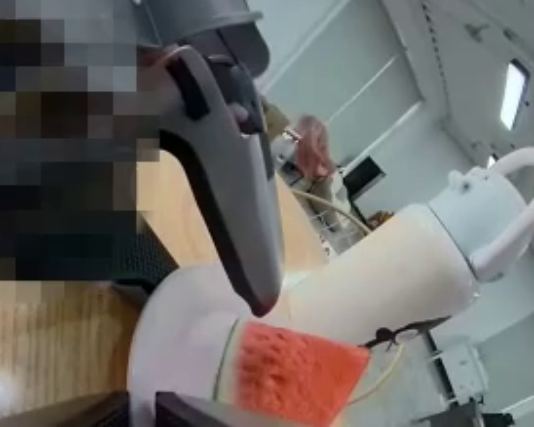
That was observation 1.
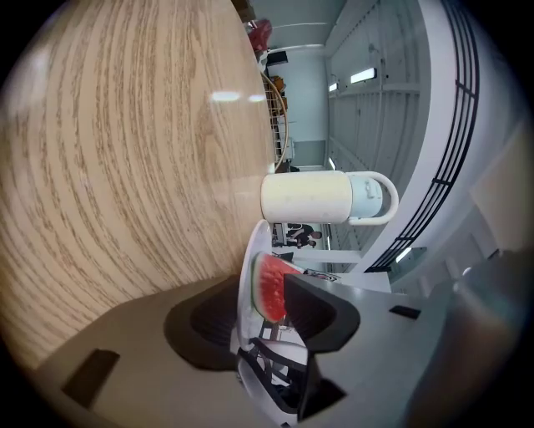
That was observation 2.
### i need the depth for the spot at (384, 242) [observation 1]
0.21m

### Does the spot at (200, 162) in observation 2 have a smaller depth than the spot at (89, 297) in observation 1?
yes

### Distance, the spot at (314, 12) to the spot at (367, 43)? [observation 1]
1.13m

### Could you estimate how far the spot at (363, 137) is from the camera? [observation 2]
2.41m

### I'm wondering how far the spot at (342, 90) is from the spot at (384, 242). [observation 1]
4.51m

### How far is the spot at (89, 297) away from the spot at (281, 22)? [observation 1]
3.32m

